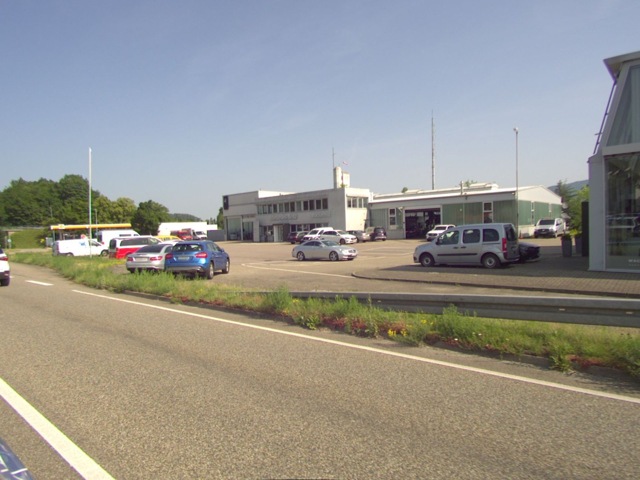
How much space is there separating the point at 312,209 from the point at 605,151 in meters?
45.5

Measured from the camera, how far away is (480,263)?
53.3 feet

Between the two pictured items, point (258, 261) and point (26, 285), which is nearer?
point (26, 285)

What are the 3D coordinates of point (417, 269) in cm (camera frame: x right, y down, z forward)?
(421, 123, 1743)

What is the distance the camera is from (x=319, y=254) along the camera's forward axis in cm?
2530

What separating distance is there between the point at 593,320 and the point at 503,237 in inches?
451

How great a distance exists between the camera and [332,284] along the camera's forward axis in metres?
14.0

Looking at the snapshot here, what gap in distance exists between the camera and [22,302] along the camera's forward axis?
1060 cm

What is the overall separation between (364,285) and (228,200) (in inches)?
2499

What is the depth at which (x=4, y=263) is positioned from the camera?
12.7 m

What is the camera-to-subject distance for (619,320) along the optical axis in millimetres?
4722

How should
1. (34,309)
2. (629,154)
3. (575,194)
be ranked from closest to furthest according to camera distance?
(34,309), (629,154), (575,194)

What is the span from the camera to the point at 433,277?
14.2 metres

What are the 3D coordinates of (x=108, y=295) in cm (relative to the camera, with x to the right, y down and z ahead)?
(-665, 169, 1226)

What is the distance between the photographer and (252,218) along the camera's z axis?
6971 cm

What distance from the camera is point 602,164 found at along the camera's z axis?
43.0 ft

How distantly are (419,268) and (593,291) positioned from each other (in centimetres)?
840

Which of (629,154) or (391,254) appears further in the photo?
(391,254)

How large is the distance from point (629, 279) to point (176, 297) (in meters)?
12.7

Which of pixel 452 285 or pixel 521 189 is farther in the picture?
pixel 521 189

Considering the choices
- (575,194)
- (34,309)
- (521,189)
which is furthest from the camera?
(575,194)

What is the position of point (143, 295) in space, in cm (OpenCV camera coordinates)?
(-497, 153, 1103)

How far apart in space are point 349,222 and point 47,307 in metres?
41.8
